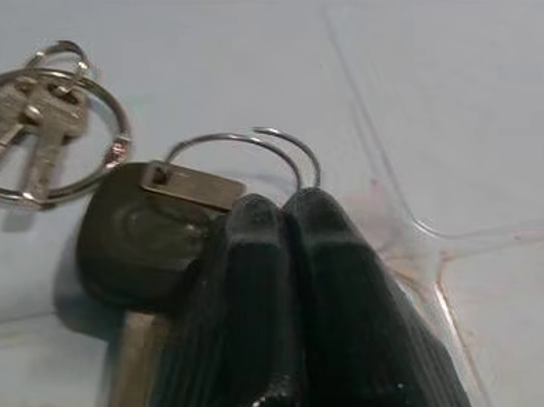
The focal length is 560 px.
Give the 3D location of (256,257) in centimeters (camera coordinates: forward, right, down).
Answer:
(7.8, -0.2, 0.7)

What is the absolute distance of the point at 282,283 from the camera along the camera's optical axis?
73 millimetres

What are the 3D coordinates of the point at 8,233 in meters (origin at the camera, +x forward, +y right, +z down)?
(0.109, -0.052, 0.006)

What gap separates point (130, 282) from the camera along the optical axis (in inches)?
3.96

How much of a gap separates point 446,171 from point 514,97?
5.3 cm

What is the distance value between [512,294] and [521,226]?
2.3 centimetres

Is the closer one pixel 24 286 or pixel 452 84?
pixel 24 286

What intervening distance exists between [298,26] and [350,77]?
2.8 cm

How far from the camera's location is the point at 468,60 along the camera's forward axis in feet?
0.646

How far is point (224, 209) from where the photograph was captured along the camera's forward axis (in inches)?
4.63

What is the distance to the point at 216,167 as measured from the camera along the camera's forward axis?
0.436ft

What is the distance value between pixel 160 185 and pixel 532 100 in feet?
0.442

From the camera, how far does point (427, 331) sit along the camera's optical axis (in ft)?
0.233

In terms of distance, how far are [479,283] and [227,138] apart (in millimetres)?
68

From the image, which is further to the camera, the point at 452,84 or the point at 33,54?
the point at 452,84

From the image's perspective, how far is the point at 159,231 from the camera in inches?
4.16

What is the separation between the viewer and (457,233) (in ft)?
0.459

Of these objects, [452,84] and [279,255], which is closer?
[279,255]

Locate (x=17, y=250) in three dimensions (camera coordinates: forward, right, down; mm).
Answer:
(108, -50, 9)

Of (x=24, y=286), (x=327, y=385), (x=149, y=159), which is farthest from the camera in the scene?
(x=149, y=159)

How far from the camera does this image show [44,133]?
0.122m

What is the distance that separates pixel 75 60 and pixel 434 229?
0.336 ft

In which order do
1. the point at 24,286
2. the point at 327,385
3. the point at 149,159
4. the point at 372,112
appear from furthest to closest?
the point at 372,112, the point at 149,159, the point at 24,286, the point at 327,385
